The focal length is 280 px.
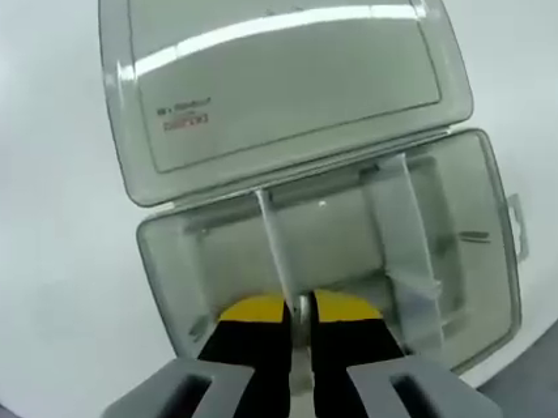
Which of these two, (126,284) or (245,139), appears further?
(126,284)

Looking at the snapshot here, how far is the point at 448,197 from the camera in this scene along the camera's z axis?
0.472 ft

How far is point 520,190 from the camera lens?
0.148 m

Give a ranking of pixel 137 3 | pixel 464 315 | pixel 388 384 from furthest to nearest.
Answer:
pixel 464 315, pixel 137 3, pixel 388 384

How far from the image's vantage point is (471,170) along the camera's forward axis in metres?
0.116

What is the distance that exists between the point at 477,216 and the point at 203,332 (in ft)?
0.511

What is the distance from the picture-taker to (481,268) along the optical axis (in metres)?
0.124

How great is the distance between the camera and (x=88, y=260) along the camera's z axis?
15.0 centimetres

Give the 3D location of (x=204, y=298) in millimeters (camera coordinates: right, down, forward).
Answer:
(-41, 50, 145)

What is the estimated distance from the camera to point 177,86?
0.104 meters

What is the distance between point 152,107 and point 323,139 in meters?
0.075

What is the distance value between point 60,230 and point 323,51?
0.199 m

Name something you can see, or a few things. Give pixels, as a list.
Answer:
- thin clear divider (273,242)
- round white table (9,183)
- clear plastic box (480,248)

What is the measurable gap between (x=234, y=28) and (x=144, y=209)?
0.363ft

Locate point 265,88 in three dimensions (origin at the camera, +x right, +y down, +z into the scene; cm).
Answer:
(-0.6, -5.0, 10.7)

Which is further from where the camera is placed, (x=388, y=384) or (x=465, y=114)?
(x=465, y=114)

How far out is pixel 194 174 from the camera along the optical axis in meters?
0.110

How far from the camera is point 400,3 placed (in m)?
0.100
